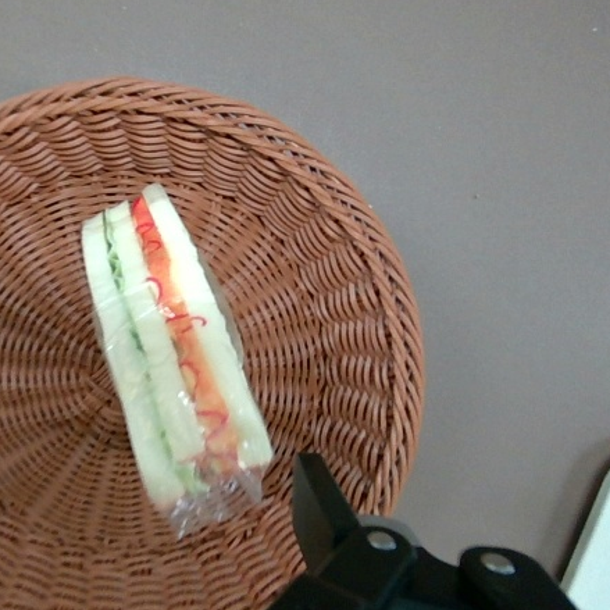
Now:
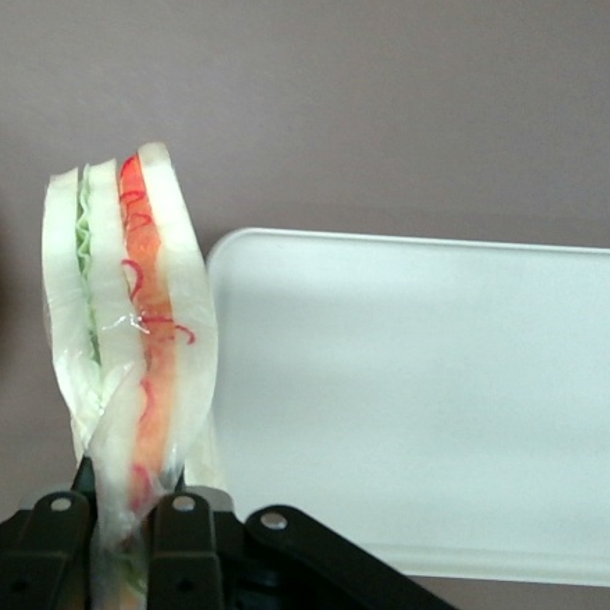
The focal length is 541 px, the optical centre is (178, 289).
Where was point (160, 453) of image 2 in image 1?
moved
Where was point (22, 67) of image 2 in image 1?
[470, 195]
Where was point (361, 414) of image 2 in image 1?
out of view
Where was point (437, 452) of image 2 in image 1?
out of view
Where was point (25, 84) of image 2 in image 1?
[466, 215]
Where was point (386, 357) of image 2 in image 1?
out of view
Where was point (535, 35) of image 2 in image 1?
out of view
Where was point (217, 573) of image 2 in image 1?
on the gripper
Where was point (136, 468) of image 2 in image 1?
moved
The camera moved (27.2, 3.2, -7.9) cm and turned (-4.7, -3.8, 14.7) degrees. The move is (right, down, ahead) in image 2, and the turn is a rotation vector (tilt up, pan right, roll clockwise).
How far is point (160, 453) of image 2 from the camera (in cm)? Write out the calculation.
In image 1: it moved, so can't triangulate
Depth: about 13.3 cm
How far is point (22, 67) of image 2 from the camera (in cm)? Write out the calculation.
In image 1: (470, 195)
Lens distortion: small
Corrected for the turn = (470, 195) rotated by (4.7, 3.8, -14.7) degrees = (484, 64)
Disparity in x = 484 - 22 = 462 px
Pixels from centre = 484 - 178 = 306 px
Depth = (focal length * move right - pixels from centre * move ahead) / disparity = (541 * 27.2 - 306 * (-7.9)) / 462 = (14715.2 - (-2417.4)) / 462 = 17132.6 / 462 = 37.1 cm
